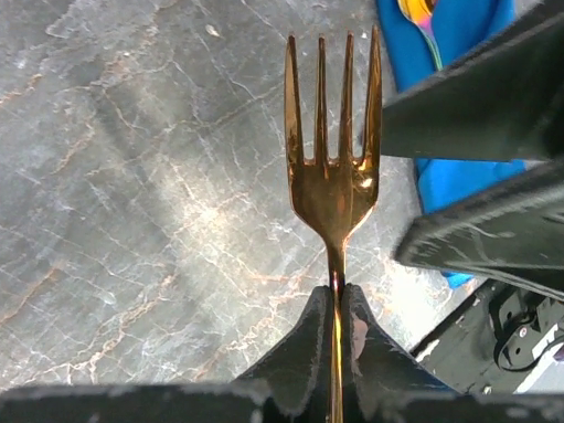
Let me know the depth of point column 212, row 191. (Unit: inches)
8.7 inches
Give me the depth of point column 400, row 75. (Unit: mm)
252 millimetres
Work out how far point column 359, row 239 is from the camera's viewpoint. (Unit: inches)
10.5 inches
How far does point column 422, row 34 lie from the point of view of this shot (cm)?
24.9 centimetres
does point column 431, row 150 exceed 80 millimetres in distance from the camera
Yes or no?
Yes
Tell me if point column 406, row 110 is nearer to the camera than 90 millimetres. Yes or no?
No
